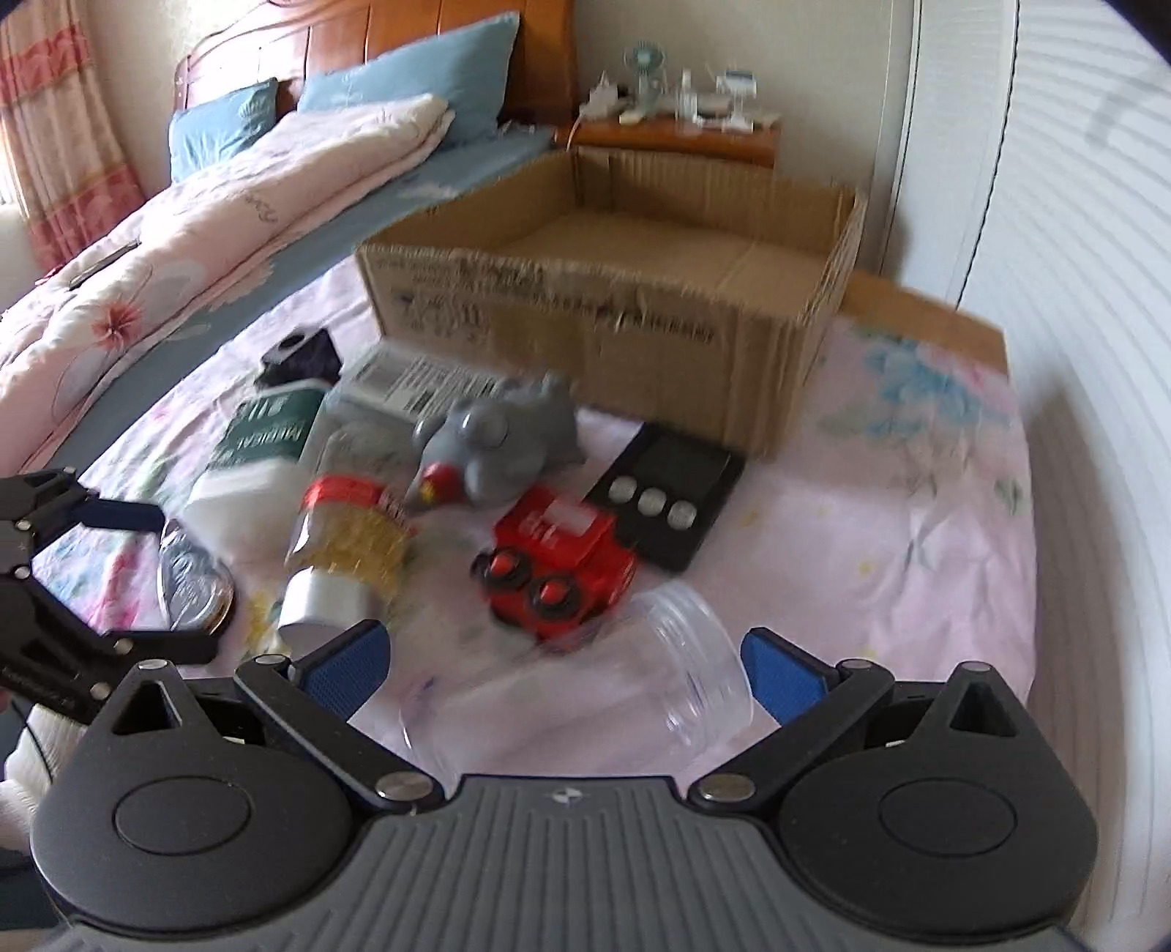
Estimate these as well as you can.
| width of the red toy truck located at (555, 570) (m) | 0.051 |
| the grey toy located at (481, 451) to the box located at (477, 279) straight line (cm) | 11.0 |
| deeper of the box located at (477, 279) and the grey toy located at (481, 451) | box |
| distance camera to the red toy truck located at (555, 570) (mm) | 187 |
